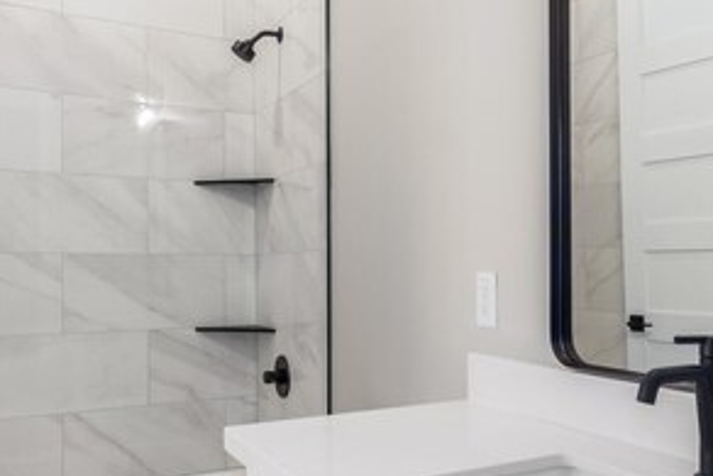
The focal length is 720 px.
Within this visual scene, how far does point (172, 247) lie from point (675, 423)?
2156 mm

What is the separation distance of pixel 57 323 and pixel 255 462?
176 cm

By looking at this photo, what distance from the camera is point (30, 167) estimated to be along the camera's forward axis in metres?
2.63

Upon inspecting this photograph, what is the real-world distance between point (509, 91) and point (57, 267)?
1.86m

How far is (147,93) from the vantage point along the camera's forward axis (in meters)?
2.79

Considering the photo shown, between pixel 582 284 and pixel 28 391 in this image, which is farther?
pixel 28 391

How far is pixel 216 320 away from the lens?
2.87 meters

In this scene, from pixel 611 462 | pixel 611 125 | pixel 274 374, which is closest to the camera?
pixel 611 462

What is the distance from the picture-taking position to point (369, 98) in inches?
77.7

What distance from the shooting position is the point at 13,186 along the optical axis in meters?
2.61

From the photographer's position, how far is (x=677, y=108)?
42.0 inches

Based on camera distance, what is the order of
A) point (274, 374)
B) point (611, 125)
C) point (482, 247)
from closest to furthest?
point (611, 125), point (482, 247), point (274, 374)

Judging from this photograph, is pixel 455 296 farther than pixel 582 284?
Yes

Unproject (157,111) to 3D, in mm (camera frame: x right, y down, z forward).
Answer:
(-720, -467, 2809)

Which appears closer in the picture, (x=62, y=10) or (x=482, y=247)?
(x=482, y=247)

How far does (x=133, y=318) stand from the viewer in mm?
2746

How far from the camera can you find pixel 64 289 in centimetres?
266

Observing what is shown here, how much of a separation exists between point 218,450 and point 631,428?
6.80ft

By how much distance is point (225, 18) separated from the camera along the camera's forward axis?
2.92 metres

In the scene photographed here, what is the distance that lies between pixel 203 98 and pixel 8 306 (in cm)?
101

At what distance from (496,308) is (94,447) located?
182 centimetres

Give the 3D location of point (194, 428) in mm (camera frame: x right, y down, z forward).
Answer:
(-600, 726, 2804)

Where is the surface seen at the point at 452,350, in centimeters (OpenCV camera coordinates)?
(22, 25, 159)
